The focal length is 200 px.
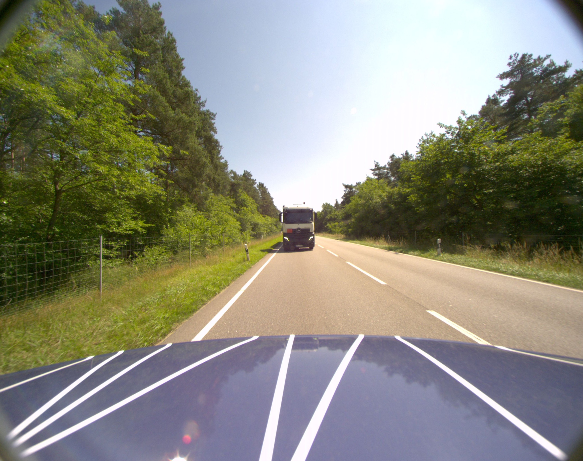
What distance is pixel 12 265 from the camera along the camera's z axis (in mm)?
6011

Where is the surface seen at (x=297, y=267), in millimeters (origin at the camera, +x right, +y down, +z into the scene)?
(210, 1566, 9306)

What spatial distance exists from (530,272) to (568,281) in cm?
123

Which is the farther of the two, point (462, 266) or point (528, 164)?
point (528, 164)

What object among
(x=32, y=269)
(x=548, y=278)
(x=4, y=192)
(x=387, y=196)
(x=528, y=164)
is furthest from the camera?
(x=387, y=196)

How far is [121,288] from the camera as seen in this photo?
749 centimetres

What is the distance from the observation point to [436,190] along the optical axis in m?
17.0

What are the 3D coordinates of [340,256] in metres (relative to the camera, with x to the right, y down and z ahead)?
(2.89, 1.45, 12.34)

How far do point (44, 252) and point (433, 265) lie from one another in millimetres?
15211

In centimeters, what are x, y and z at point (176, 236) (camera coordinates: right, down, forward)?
(-856, 25, 1507)

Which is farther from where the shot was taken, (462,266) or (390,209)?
(390,209)

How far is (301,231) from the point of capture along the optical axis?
54.8 feet

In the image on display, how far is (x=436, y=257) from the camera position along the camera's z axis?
10.2 meters

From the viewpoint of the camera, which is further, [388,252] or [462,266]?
[388,252]

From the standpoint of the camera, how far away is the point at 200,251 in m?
15.3

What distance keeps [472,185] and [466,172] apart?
135 centimetres

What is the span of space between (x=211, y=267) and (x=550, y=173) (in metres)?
18.1

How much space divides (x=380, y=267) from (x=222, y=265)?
746cm

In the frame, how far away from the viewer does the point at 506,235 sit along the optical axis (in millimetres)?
13836

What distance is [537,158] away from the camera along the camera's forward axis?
1060 cm

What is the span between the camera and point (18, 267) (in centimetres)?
623

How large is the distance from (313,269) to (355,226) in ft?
89.7

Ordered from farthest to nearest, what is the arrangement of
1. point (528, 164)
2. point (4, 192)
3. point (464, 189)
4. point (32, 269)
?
point (464, 189), point (528, 164), point (32, 269), point (4, 192)
